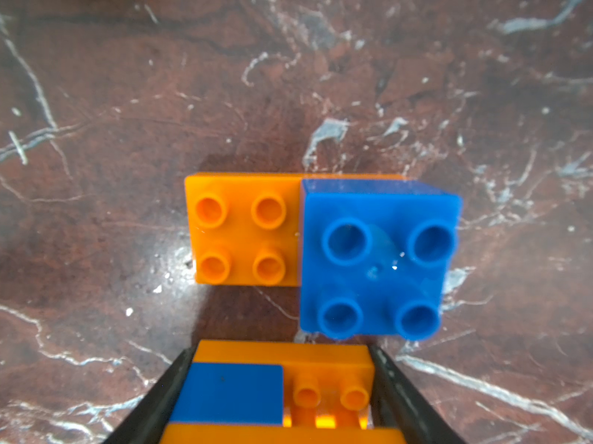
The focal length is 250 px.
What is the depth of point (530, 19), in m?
0.066
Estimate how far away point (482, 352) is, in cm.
9.5
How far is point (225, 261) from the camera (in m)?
0.071
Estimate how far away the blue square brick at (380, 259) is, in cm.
4.8
